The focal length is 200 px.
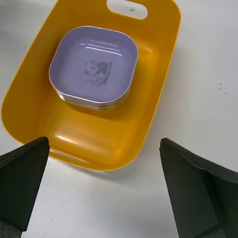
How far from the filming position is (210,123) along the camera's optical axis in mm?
385

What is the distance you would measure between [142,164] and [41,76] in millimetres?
242

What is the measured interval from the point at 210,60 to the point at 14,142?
440 mm

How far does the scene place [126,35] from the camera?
0.348 meters

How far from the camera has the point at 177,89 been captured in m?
0.404

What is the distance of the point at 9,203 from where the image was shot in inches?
3.59

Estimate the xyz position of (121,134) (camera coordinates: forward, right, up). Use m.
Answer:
(0.370, 0.005, -0.029)

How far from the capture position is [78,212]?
1.084 ft

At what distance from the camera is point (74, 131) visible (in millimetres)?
370

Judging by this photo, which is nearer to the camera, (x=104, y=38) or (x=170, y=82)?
(x=104, y=38)

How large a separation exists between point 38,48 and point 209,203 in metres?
0.322

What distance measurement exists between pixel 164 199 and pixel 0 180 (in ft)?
1.015

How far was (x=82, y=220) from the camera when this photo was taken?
1.072 feet

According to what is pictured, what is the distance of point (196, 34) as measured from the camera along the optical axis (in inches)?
17.58

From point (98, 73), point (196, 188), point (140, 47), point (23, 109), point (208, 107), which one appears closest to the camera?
point (196, 188)

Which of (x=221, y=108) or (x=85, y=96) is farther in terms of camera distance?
(x=221, y=108)

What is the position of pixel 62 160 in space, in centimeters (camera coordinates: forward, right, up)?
(24.8, -7.3, -5.3)
